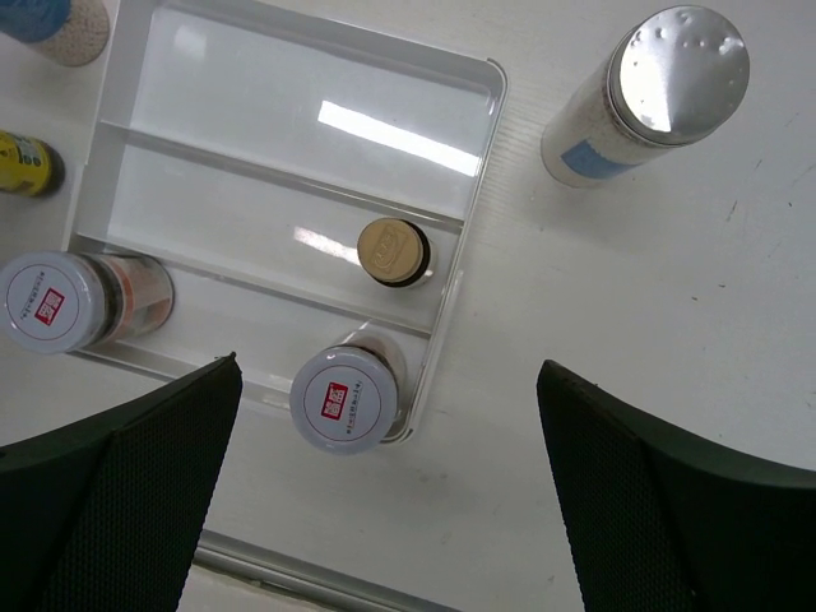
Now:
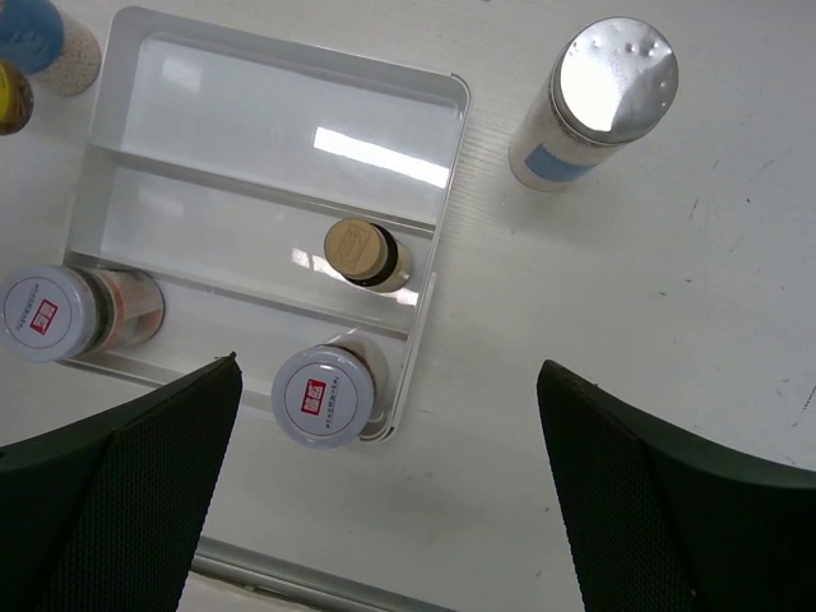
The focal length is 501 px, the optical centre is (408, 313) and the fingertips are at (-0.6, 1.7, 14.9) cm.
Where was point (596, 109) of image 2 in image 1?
[656, 107]
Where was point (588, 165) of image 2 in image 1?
[633, 163]
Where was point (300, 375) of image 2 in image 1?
[321, 378]
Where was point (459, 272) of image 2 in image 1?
[483, 268]
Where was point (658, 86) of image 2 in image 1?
[726, 84]
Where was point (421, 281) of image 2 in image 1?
[446, 278]
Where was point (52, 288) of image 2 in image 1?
[59, 277]
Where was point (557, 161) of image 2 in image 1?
[601, 158]
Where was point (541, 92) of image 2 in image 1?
[589, 83]
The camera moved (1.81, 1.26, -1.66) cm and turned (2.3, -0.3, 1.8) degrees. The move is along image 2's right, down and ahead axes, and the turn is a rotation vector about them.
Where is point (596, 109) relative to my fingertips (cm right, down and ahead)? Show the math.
Match in image 1: (656, 107)
Lens distortion: small
With the camera's turn undone = (656, 107) rotated by (-2.3, 0.3, -1.8) degrees = (649, 122)
Shift in x = 649 - 596 = 53 px
Pixels from centre = 649 - 408 = 241 px
Depth = (focal length * move right - pixels from centre * move ahead) / shift = (501 * 1.81 - 241 * (-1.66)) / 53 = (906.81 - (-400.06)) / 53 = 1306.87 / 53 = 24.7 cm
Right of the camera ~ 9.4 cm
Down from the camera ~ -10.2 cm
From the fingertips = (right, down, depth) - fingertips = (9.4, -10.2, 24.7) - (-0.6, 1.7, 14.9) = (10.0, -11.9, 9.8) cm
Between the fingers? no
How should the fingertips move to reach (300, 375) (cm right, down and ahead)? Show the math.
Match in image 1: (321, 378)
Lens distortion: small
With the camera's turn undone = (321, 378) rotated by (-2.3, 0.3, -1.8) degrees = (326, 401)
Shift in x = 326 - 300 = 26 px
Pixels from centre = 326 - 408 = -82 px
Depth = (focal length * move right - pixels from centre * move ahead) / shift = (501 * 1.81 - (-82) * (-1.66)) / 26 = (906.81 - 136.12) / 26 = 770.69 / 26 = 29.6 cm
Right of the camera = (x - centre x) * depth / focal length = (300 - 408) * 29.6 / 501 = -6.4 cm
Down from the camera = (y - centre y) * depth / focal length = (375 - 313) * 29.6 / 501 = 3.7 cm
From the fingertips = (right, down, depth) - fingertips = (-6.4, 3.7, 29.6) - (-0.6, 1.7, 14.9) = (-5.8, 2.0, 14.7) cm
Between the fingers? no
